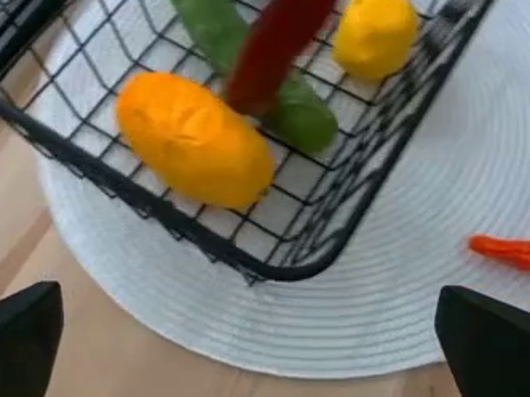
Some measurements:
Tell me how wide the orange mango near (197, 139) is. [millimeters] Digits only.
57
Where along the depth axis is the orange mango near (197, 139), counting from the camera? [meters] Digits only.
0.278
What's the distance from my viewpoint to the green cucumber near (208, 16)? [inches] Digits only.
13.0
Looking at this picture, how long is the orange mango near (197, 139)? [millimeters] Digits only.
100
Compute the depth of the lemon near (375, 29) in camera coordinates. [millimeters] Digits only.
313
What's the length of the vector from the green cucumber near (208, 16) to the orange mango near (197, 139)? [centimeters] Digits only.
10.2
